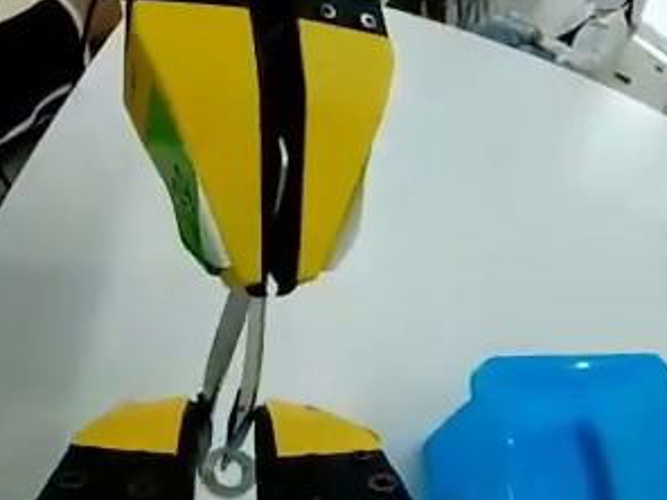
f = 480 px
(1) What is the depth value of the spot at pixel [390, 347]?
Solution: 0.215 m
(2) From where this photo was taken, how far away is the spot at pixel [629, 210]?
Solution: 0.420 m
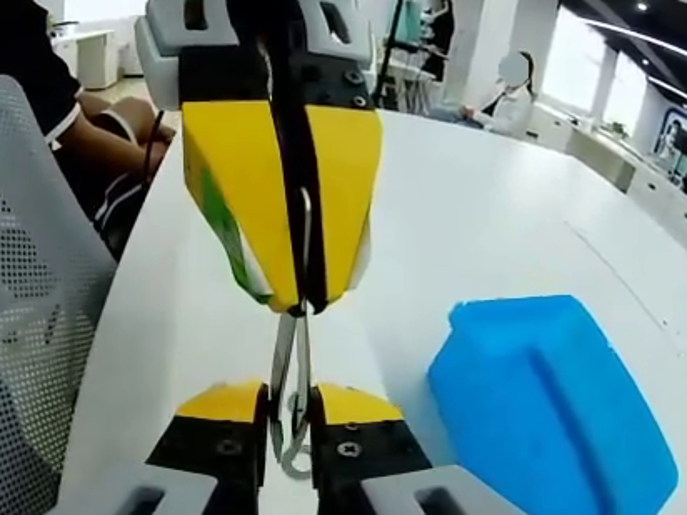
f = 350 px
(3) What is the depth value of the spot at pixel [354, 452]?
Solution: 0.075 m
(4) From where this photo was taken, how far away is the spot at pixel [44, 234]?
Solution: 0.162 m
